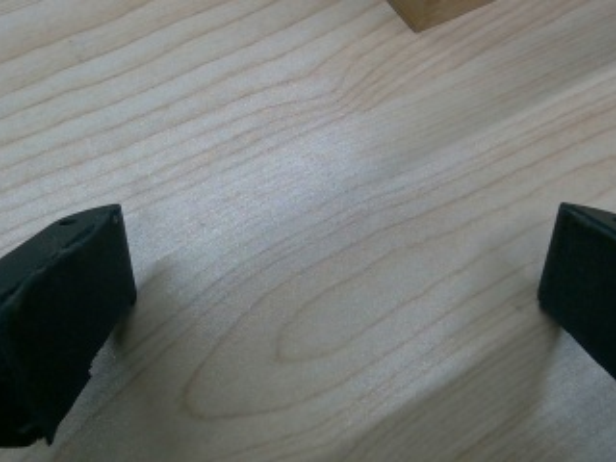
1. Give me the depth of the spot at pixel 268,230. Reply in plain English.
The camera is 102 mm from the spot at pixel 268,230.
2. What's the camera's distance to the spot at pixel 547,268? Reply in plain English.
The camera is 84 mm from the spot at pixel 547,268.
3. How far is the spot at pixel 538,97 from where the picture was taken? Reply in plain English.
Depth: 119 mm.
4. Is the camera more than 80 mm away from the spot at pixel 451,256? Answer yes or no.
Yes.
